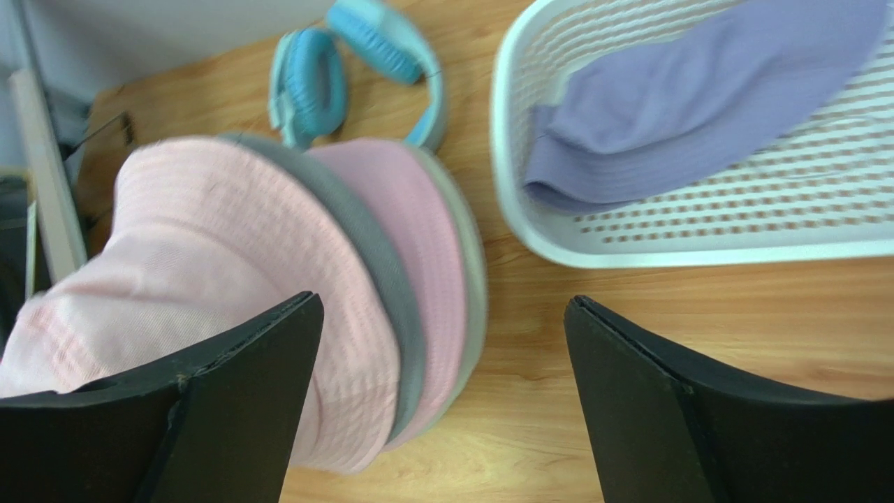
Prompt: With respect to the white basket at (x=506, y=137), where is the pink hat at (x=200, y=262) in depth from the camera: farther or closer?
Response: closer

Prompt: What horizontal direction, left or right, takes the lavender hat at (x=692, y=105) to the white basket at (x=506, y=137) in this picture?
Response: left

Prompt: Should the pink hat at (x=200, y=262) be moved right or left so that it lands in the horizontal middle of the photo?
Response: right

Prompt: Is the claw left of the grey brim at (x=390, y=274)?
Response: no

